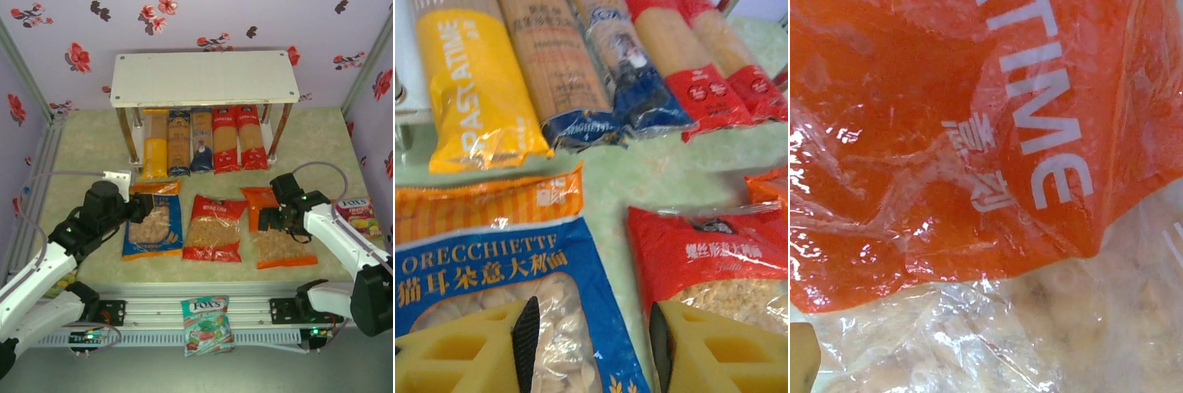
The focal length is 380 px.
Counting only the direction the gripper points, the orange bag at x=976, y=150 is ahead of the jaw tips by 1.7 centimetres.
Lining my fingers up with the orange bag at x=976, y=150 takes a sideways move of 0.7 centimetres left.
